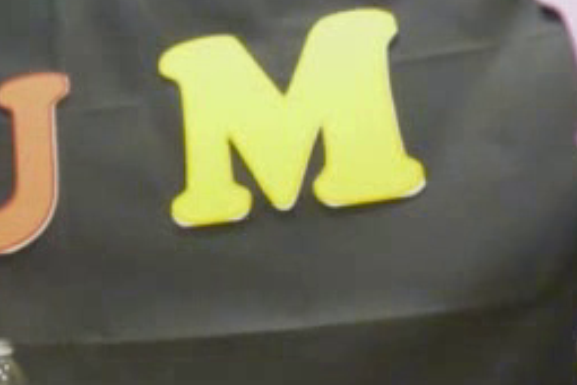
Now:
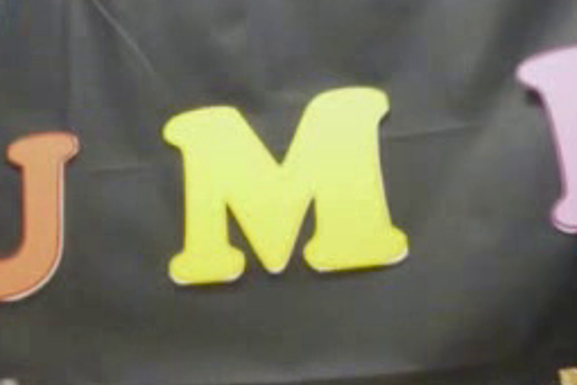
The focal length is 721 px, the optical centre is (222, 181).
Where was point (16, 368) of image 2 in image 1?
[13, 325]
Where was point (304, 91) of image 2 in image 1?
[306, 16]
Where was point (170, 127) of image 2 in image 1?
[166, 60]
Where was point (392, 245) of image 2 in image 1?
[408, 176]
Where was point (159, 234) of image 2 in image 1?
[159, 174]
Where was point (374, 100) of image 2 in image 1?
[381, 22]
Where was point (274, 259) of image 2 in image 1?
[283, 195]
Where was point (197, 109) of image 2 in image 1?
[194, 40]
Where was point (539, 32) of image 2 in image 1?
out of view
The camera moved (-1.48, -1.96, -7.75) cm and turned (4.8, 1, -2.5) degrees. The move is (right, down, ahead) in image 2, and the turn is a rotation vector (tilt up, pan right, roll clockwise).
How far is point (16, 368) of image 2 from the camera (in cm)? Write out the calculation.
In image 1: (13, 325)
Lens distortion: too large to triangulate
Estimated depth ≈ 112.3 cm
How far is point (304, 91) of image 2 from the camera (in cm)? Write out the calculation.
In image 1: (306, 16)
Lens distortion: too large to triangulate
Estimated depth ≈ 114.3 cm
